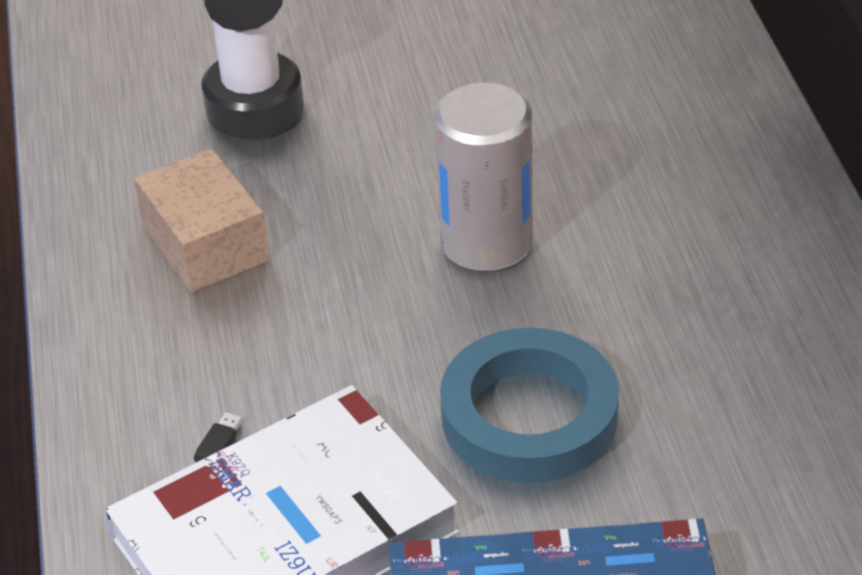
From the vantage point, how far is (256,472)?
1.18m

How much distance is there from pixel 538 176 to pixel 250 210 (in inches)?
8.88

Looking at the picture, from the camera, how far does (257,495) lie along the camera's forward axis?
1170mm

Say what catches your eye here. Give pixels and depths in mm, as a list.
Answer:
- book (289, 501): 1165 mm
- box (202, 219): 1330 mm

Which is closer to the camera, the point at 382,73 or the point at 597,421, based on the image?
the point at 597,421

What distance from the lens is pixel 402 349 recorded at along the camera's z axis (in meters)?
1.30

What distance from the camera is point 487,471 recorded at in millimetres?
1209

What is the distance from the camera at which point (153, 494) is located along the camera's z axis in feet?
3.85

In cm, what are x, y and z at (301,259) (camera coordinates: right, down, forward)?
(-9.3, -2.0, 136.6)

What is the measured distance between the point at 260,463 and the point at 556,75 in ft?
1.54

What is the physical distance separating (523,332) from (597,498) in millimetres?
133

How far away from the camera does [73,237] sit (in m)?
1.39

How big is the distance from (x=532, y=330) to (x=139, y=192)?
30.8cm

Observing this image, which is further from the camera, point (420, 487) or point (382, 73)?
point (382, 73)

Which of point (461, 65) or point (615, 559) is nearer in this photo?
point (615, 559)

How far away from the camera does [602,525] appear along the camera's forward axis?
3.865 feet

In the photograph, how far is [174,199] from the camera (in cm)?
134.7

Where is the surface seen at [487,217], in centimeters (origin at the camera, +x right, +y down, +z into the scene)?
(3.8, -4.8, 130.9)
